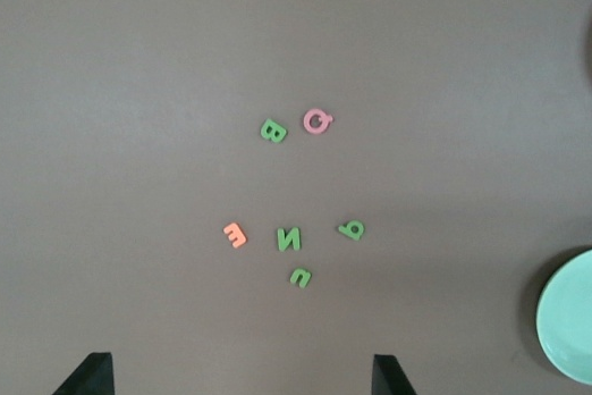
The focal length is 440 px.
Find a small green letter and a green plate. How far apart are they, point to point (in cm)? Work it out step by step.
Small green letter: pixel (353, 228), depth: about 61.6 cm
Green plate: pixel (582, 313), depth: about 61.5 cm
Gap in the image plane: about 34.6 cm
Depth gap = 61.6 - 61.5 = 0.1 cm
Distance = sqrt(gap in the image plane^2 + depth gap^2) = sqrt(34.6^2 + 0.1^2) = 34.6 cm
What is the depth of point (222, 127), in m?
0.608
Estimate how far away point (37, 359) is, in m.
0.669
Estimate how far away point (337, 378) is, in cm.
64.9
